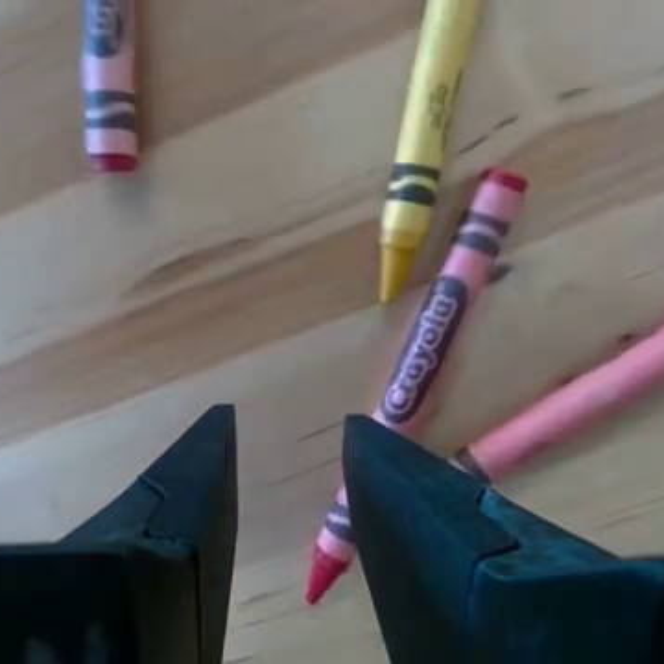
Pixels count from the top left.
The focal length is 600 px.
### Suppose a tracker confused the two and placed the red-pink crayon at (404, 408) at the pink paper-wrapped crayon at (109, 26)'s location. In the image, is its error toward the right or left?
Left.

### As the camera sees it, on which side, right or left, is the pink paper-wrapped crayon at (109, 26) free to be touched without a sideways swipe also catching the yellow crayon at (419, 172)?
Left.

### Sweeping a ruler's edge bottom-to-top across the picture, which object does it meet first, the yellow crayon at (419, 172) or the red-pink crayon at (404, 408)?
The red-pink crayon.

